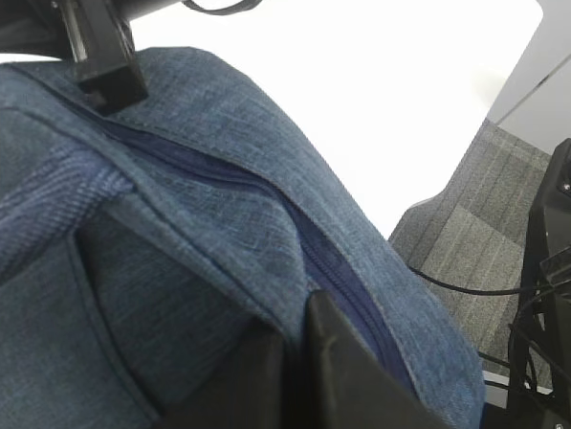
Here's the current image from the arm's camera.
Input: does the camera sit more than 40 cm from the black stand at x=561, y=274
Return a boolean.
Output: True
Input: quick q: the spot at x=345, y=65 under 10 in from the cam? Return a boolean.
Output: False
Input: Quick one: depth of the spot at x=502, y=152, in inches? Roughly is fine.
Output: 60
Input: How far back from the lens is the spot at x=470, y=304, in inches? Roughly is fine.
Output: 50
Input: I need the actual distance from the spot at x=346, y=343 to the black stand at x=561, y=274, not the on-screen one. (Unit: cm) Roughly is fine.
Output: 53
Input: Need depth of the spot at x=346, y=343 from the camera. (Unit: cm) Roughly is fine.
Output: 9
